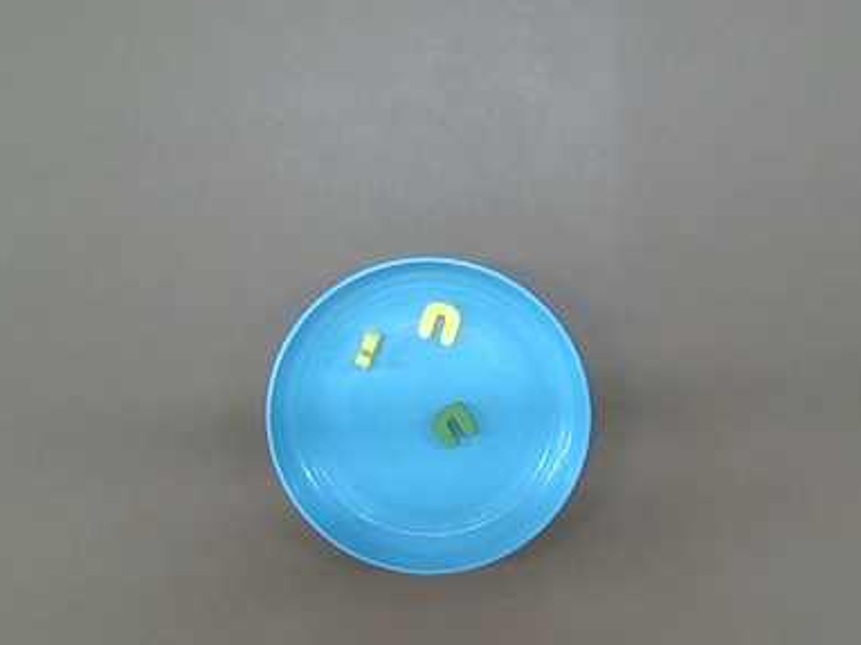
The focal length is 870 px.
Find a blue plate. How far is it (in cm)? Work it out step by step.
Position in the image: (313, 473)
Edges: (266, 416), (592, 416)
Size in pixels = 592 - 266 = 326 px
Actual size ≈ 19.8 cm
Distance = focal length × actual size / size in pixels = 870 × 19.8 / 326 = 52.8 cm
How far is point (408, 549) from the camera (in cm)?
55.4
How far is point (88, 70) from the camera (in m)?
0.520
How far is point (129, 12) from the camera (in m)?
0.515
